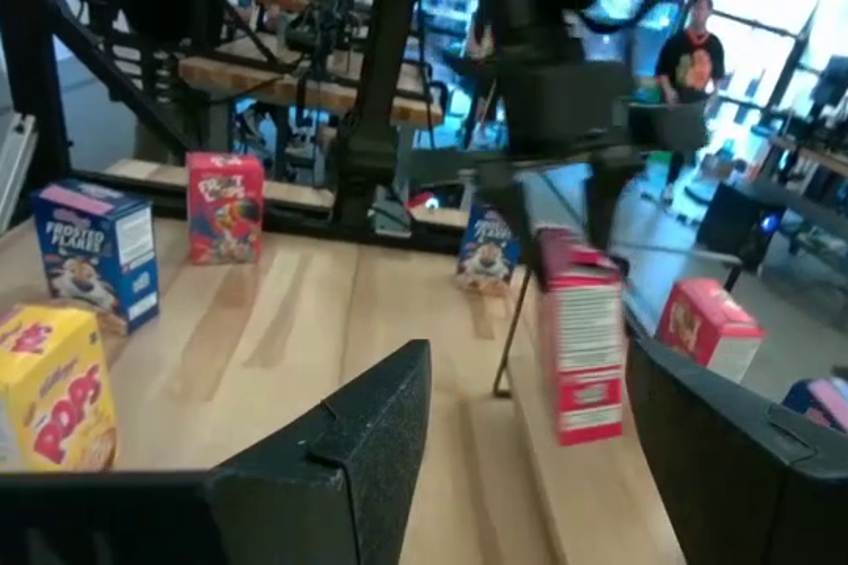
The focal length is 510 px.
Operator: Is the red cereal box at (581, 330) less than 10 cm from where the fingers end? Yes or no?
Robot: No
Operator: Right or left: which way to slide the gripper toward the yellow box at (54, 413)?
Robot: Left
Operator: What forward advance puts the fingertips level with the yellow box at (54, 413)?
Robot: 13.8 cm
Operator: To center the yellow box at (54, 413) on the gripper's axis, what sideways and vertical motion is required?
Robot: Left: 25.3 cm; down: 11.1 cm
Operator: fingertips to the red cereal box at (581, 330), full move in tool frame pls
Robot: Right: 4.0 cm; down: 7.7 cm; forward: 17.3 cm
